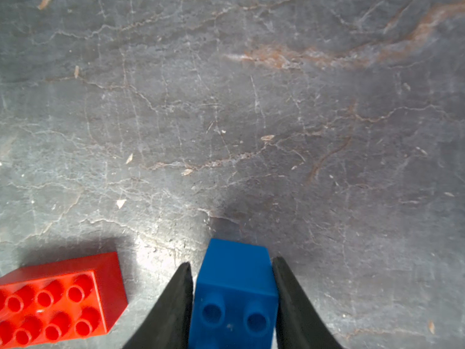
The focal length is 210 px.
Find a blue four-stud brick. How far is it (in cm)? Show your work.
Position in the image: (236, 297)
Edge pixels: (195, 294), (278, 305)
Apparent size = √((278 − 195)² + (305 − 294)²) = 84 px
True size ≈ 3.1 cm
Depth = focal length × true size ÷ apparent size = 210 × 3.1 ÷ 84 = 7.8 cm
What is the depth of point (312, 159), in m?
0.112
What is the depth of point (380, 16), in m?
0.106
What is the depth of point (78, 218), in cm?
12.2
